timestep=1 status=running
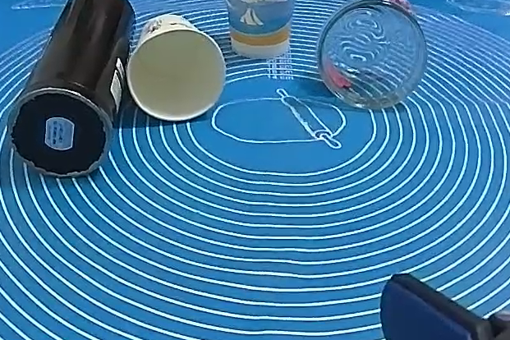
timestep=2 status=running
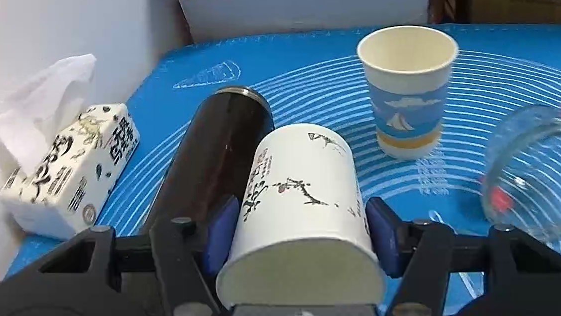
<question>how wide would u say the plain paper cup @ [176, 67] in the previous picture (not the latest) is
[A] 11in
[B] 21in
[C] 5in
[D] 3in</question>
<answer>D</answer>
